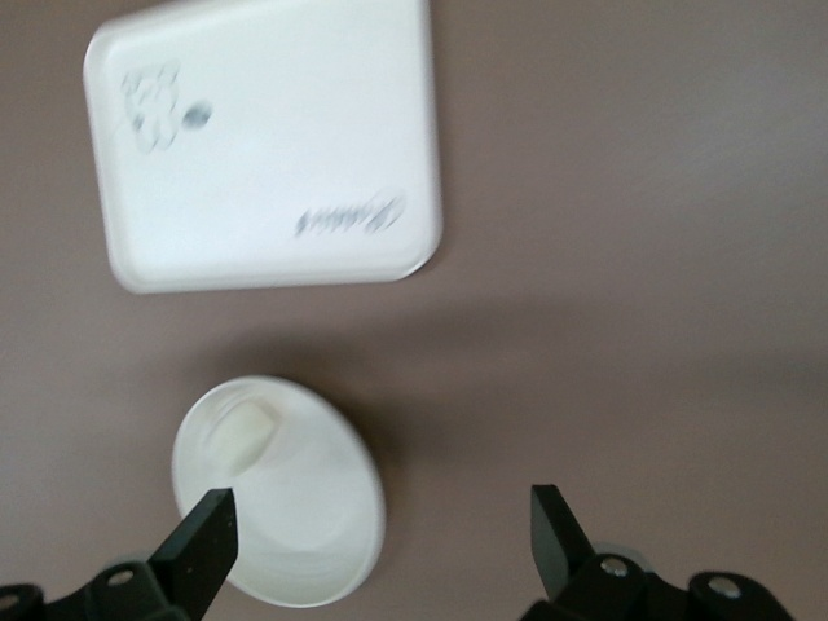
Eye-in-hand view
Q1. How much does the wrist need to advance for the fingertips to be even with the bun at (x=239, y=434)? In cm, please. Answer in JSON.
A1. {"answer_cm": 23.8}

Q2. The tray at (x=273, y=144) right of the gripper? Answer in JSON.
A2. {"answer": false}

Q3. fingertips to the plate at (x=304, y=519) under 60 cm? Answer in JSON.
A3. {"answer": true}

